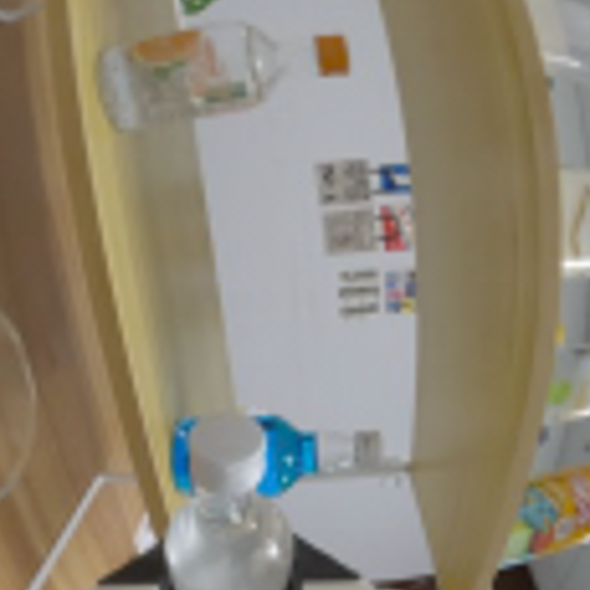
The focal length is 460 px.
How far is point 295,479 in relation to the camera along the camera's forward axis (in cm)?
20.0

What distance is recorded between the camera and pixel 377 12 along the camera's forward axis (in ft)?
5.676

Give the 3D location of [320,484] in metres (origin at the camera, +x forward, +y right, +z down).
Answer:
(2.368, 0.174, 1.058)

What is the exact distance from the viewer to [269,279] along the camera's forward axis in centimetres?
204.7

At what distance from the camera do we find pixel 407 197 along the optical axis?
6.417 ft

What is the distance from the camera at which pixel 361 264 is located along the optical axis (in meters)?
2.027

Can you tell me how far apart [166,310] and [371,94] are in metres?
1.897

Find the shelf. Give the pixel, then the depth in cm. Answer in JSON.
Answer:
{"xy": [130, 238], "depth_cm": 17.4}

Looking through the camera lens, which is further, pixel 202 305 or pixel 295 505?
pixel 295 505

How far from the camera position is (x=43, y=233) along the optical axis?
35.9cm

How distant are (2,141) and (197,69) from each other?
254 millimetres

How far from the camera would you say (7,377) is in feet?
0.402

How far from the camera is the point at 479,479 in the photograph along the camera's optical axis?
21.8 cm

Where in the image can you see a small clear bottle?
[233, 572]

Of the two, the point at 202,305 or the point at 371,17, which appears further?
the point at 371,17

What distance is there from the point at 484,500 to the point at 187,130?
0.304 metres

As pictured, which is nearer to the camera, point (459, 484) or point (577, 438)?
point (459, 484)

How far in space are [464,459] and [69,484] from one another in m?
0.336

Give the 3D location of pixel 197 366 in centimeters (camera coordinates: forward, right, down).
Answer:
(26.4, -5.8, 4.3)
